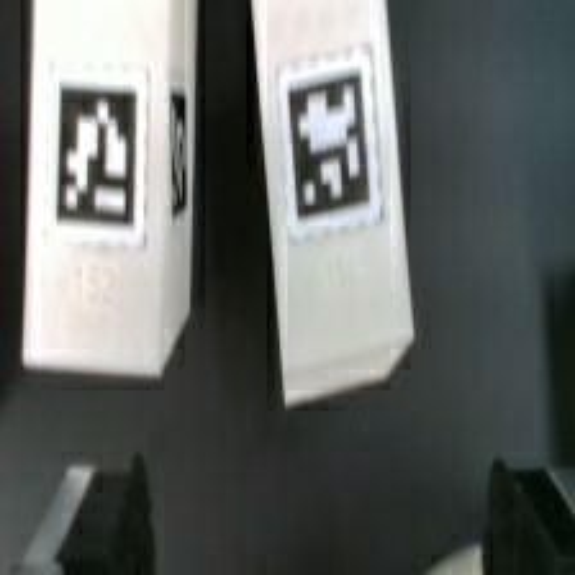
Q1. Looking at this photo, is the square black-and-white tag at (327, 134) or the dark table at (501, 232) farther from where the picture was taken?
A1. the dark table

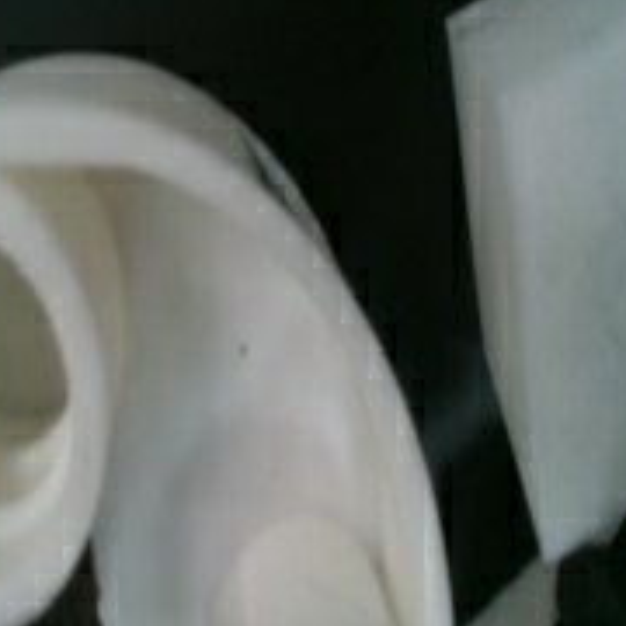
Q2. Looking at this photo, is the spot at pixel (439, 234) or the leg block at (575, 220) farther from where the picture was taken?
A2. the spot at pixel (439, 234)

